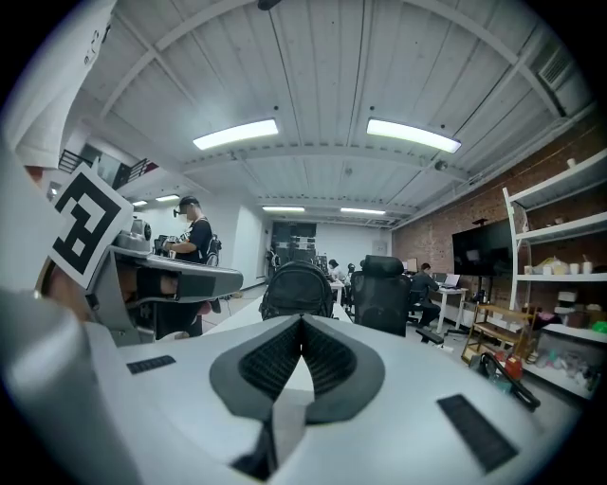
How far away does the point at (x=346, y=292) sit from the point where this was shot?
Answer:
2.34 m
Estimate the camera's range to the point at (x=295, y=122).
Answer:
1.59 m
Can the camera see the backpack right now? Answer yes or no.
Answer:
Yes
